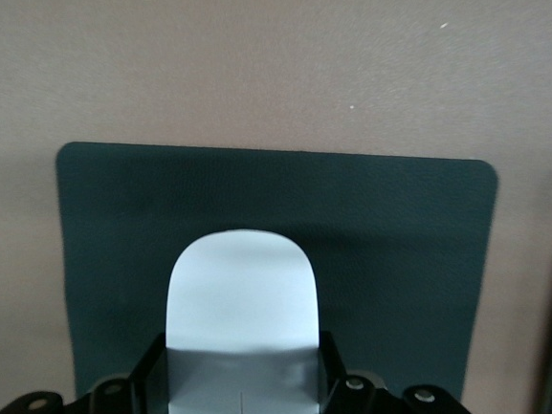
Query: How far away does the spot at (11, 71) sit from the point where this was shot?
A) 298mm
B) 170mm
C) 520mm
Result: B
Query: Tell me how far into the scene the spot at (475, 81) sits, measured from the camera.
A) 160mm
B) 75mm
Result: A
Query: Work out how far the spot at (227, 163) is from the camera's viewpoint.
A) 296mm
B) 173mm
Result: B
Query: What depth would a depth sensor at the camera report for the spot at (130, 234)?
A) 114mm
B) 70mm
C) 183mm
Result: C
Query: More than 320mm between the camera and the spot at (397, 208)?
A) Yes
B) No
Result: B
